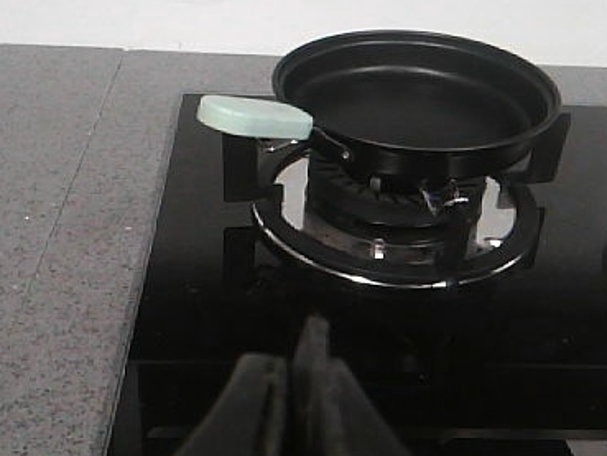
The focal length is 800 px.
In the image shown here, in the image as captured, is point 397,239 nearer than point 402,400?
No

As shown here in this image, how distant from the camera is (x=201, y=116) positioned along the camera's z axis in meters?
0.359

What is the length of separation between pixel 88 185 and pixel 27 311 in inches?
5.22

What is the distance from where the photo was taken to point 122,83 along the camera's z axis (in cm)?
66.9

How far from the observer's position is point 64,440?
1.140 feet

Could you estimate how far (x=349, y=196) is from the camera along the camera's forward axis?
0.461 metres

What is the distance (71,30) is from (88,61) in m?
0.043

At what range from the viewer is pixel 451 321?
0.421 meters

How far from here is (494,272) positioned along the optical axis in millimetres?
452

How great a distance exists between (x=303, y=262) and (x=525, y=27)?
15.75 inches

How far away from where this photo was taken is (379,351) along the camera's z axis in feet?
1.312

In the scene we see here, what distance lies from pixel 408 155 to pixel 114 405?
0.605 ft

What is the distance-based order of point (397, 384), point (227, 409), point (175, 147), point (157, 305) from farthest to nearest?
point (175, 147), point (157, 305), point (397, 384), point (227, 409)

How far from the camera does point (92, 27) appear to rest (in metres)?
0.721

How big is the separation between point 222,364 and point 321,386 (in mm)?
285

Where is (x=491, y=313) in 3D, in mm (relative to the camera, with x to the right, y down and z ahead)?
(100, 45, 429)

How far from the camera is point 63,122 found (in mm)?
604

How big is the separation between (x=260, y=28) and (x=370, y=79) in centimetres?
23.0

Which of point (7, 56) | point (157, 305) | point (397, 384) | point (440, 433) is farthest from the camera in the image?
point (7, 56)

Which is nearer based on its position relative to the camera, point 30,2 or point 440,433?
point 440,433

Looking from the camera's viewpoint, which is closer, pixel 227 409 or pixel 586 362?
pixel 227 409

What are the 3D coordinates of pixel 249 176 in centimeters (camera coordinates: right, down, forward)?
(-3.2, -3.0, 47.8)

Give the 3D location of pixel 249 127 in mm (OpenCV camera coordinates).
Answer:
(-24, -45, 359)
